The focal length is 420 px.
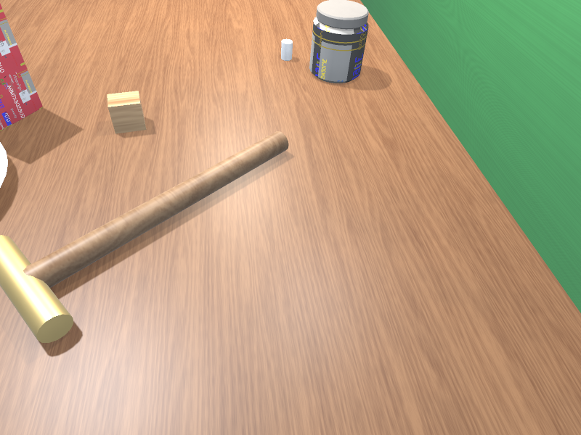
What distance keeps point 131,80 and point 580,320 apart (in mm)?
610

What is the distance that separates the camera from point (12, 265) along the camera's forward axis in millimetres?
341

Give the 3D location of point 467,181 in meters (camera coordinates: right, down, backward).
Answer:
(0.204, -0.041, -0.488)

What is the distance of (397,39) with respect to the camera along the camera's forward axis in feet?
4.221

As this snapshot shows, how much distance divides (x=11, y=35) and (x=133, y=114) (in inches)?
6.14

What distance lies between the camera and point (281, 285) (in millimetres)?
373

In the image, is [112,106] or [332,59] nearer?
[112,106]

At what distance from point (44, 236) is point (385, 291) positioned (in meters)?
0.319

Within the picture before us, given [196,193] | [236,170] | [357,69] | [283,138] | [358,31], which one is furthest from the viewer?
[357,69]

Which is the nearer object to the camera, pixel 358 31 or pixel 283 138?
pixel 283 138

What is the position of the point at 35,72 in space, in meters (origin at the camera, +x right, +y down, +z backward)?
(-0.369, -0.210, -0.611)

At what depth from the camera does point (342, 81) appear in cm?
62.7

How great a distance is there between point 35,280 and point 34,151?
8.55 inches

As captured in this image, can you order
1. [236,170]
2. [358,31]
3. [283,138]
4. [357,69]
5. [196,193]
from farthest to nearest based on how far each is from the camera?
1. [357,69]
2. [358,31]
3. [283,138]
4. [236,170]
5. [196,193]

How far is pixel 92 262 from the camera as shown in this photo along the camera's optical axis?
0.372 metres

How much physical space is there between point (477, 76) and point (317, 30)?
1.535 ft

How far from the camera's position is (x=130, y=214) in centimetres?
38.8

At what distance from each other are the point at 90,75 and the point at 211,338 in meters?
0.470

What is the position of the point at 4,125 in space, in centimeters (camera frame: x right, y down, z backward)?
(-34.4, -11.2, -51.0)

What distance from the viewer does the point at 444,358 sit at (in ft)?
1.091

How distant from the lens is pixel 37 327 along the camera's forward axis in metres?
0.308

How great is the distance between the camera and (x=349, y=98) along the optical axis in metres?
0.604
